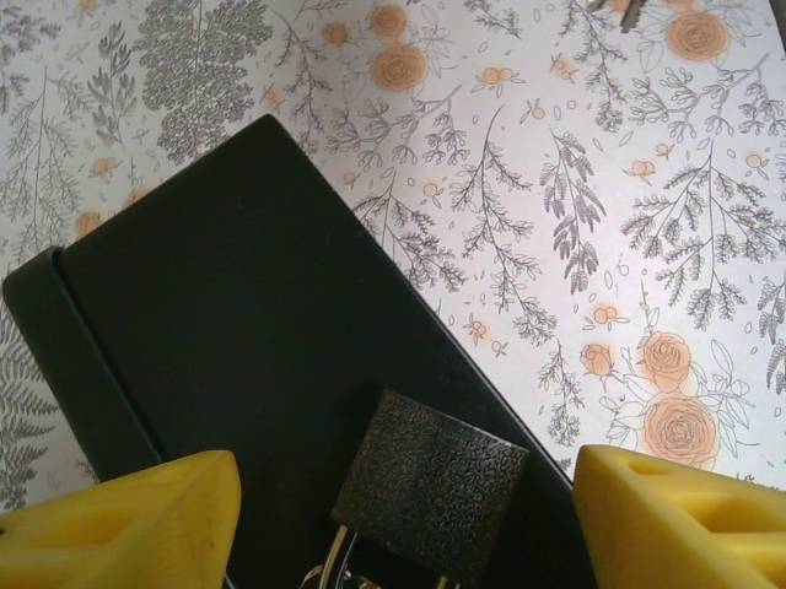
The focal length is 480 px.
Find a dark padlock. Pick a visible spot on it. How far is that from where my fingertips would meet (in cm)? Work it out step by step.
Where the fingertips would meet: at (406, 470), depth ≈ 9.4 cm
Dark padlock: at (430, 484), depth ≈ 9.2 cm
Ahead = object depth - fingertip depth = 9.2 - 9.4 = -0.2 cm
Right of the fingertips ≈ 0.5 cm
Down from the fingertips ≈ 0.2 cm
Distance = sqrt(ahead^2 + right^2 + down^2) = sqrt((-0.2)^2 + 0.5^2 + 0.2^2) = 0.6 cm
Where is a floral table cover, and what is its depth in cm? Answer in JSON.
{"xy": [569, 177], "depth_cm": 30.4}
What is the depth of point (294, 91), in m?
0.338
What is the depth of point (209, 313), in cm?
11.7
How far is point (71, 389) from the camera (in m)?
0.114
